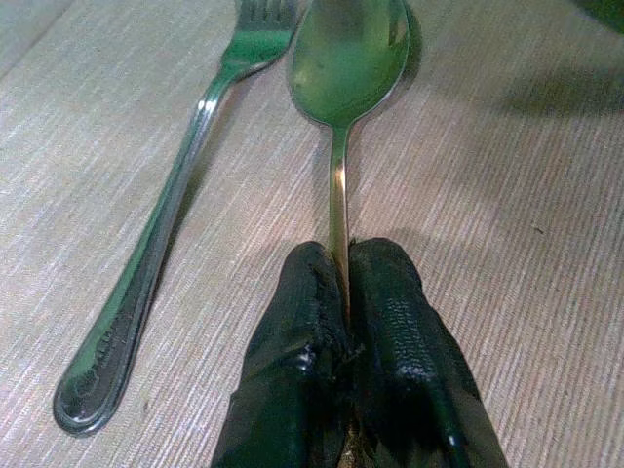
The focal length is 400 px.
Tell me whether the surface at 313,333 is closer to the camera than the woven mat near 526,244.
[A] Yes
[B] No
A
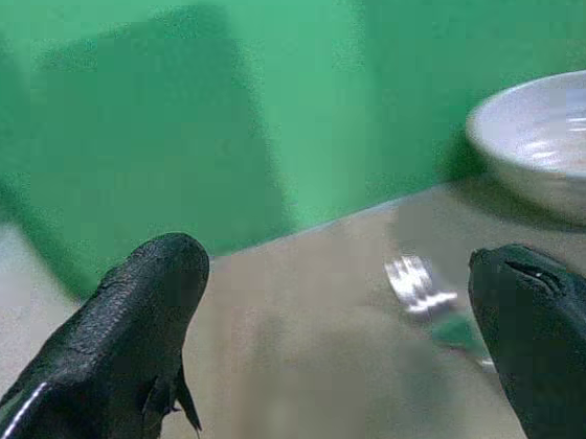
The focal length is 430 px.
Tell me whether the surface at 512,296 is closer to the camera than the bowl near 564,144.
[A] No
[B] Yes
B
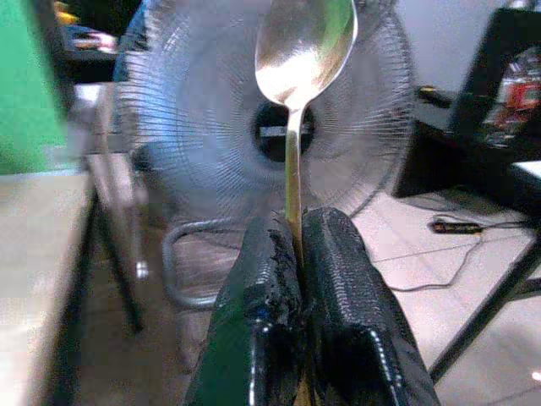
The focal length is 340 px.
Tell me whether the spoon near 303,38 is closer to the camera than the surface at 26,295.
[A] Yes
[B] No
A
